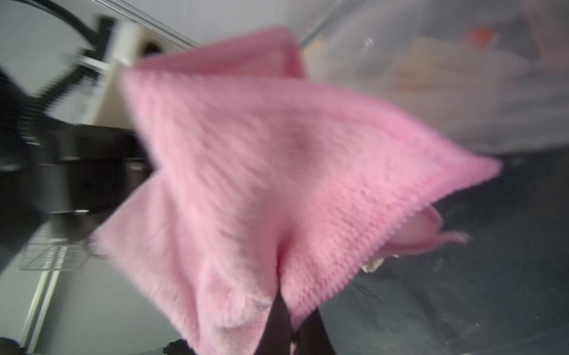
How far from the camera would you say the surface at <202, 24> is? 55.7 cm
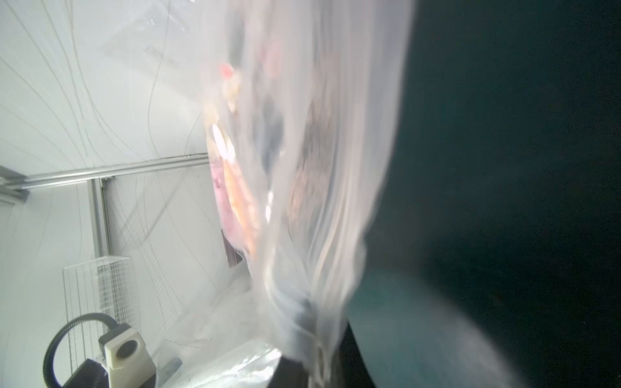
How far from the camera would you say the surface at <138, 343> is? 28.6 cm
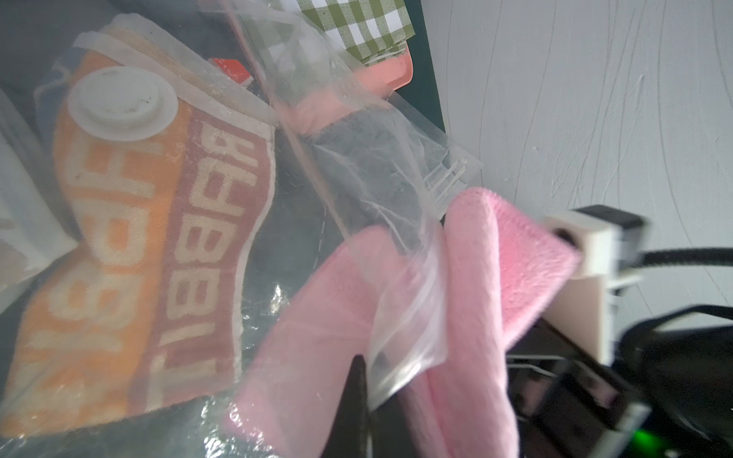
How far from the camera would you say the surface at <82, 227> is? 17.4 cm
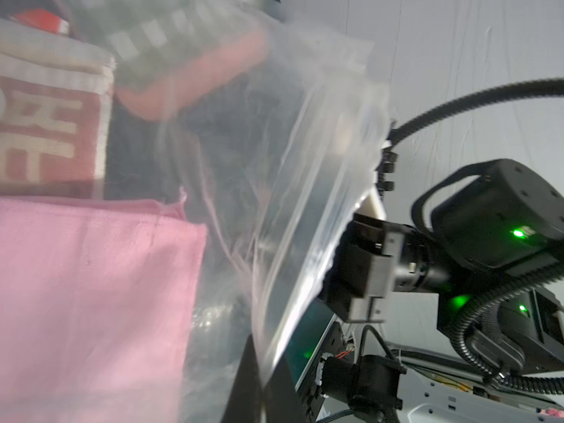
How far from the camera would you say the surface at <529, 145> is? 48.0 cm
